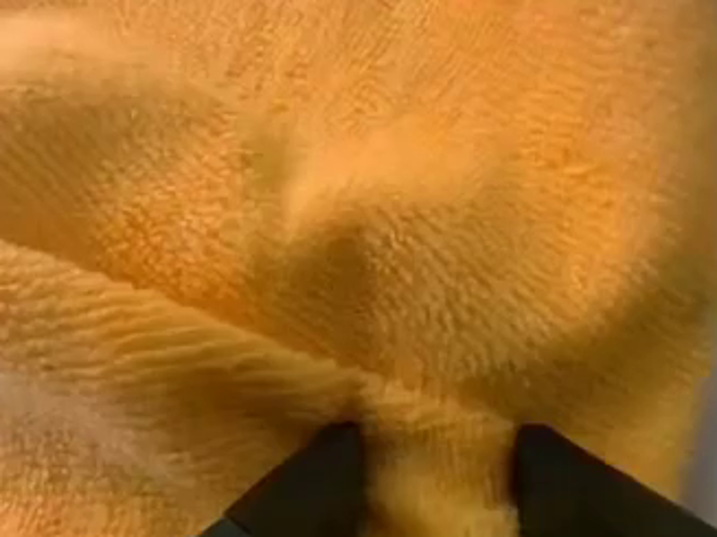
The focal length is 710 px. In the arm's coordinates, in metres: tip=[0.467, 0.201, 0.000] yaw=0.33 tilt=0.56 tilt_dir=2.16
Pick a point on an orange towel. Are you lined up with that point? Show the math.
Orange towel: at (433, 513)
Where the gripper would land: (447, 464)
Gap right in the picture ≈ -0.001 m
Gap up in the picture ≈ -0.007 m
Picture right, in the arm's axes = (cos(yaw), sin(yaw)) = (cos(0.33), sin(0.33)) = (0.946, 0.324)
Picture up, in the arm's axes = (-sin(yaw), cos(yaw)) = (-0.324, 0.946)
Move = gap right × picture right + gap up × picture up = -0.001 × (0.946, 0.324) + (-0.007) × (-0.324, 0.946) = (0.001, -0.007) m
New position = tip + move = (0.467, 0.201) + (0.001, -0.007) = (0.468, 0.194) m
Distance to move = √(0.001² + (-0.007)²) = 0.007 m
Lined up (within 0.02 m)? 0.007 < 0.02, so yes
